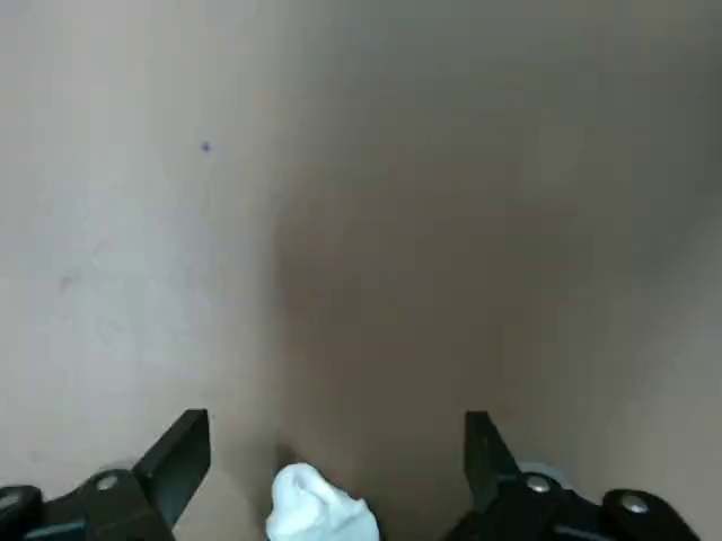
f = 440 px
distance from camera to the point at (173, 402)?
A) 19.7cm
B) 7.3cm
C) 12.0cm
A

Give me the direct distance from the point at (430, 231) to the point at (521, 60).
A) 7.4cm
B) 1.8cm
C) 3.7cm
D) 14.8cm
A

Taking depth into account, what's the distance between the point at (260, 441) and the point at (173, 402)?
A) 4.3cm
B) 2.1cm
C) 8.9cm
A

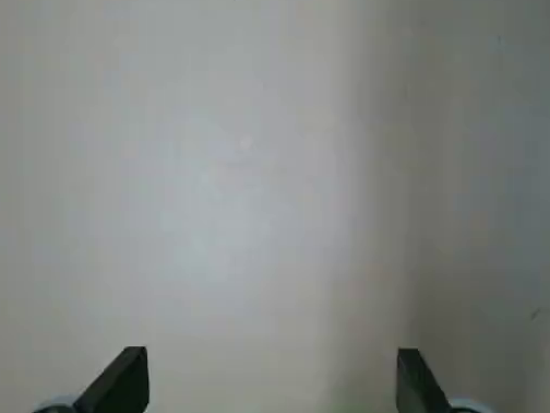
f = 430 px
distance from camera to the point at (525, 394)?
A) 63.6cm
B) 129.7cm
A

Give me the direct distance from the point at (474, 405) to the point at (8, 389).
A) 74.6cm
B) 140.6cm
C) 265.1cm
A

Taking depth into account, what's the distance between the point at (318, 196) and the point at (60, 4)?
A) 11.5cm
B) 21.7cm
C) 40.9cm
C

